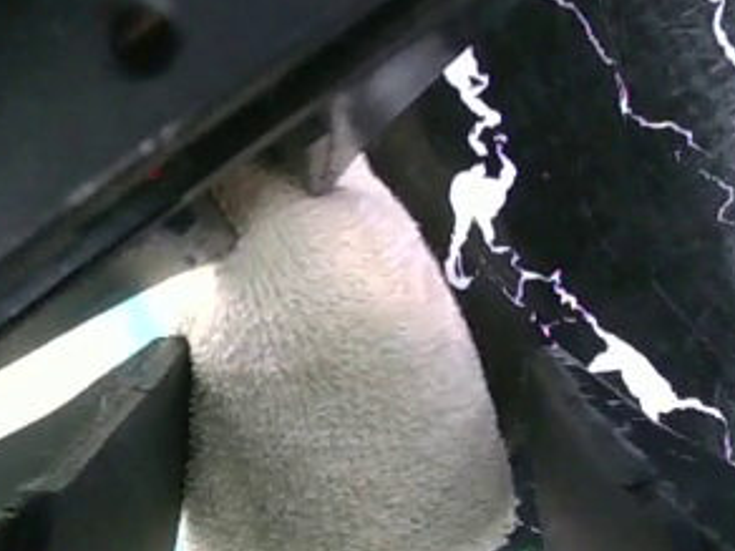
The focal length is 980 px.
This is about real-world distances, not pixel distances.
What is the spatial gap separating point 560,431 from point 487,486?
0.55 inches

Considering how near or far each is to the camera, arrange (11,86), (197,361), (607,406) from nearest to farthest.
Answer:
(11,86)
(607,406)
(197,361)

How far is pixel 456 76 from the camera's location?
6.33 inches

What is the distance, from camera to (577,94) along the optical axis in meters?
0.157

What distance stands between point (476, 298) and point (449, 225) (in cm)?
1.3

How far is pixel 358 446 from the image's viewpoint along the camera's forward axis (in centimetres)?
13.1

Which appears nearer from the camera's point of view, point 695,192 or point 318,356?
point 318,356

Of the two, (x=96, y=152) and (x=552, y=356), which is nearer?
(x=96, y=152)

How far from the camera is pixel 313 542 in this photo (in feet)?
0.431

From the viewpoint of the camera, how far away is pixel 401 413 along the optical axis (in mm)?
131

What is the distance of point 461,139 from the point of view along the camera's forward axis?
0.162m

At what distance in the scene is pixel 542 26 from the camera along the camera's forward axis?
0.157 m

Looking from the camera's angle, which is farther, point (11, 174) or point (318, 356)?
point (318, 356)

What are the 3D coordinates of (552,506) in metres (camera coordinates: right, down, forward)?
(0.025, 0.031, 0.134)

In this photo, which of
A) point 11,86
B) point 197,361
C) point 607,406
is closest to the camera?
point 11,86

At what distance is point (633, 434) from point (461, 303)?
62mm

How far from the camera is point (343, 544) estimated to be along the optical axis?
0.131m

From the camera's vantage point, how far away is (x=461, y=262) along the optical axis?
6.50 inches

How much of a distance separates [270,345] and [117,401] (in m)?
0.024

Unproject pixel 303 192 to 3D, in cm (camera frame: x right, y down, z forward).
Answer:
(-0.9, -1.1, 13.3)

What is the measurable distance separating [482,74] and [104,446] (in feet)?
0.295

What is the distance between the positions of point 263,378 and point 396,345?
1.9cm

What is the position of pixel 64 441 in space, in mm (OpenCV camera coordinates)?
(-31, 17, 101)
